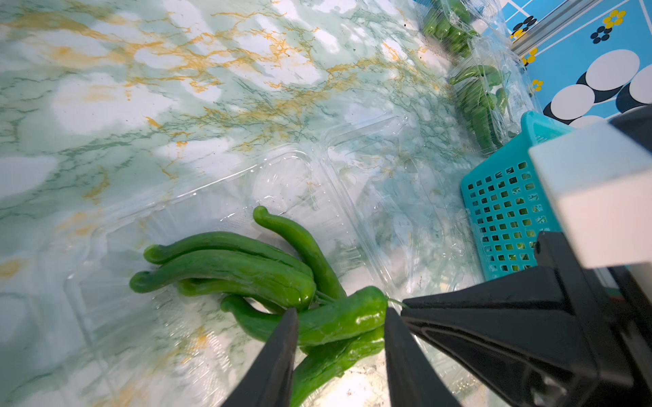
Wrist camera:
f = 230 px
[INFO] farther item, the point at 355,306 vs the point at 387,211: the point at 387,211
[INFO] the point at 322,41 camera depth: 27.3 cm
[INFO] the point at 585,150 range from camera: 7.4 cm
[INFO] depth to the point at 374,37: 32.9 cm
[INFO] depth at the point at 144,126: 16.0 cm
[INFO] depth at the point at 178,124: 17.1 cm
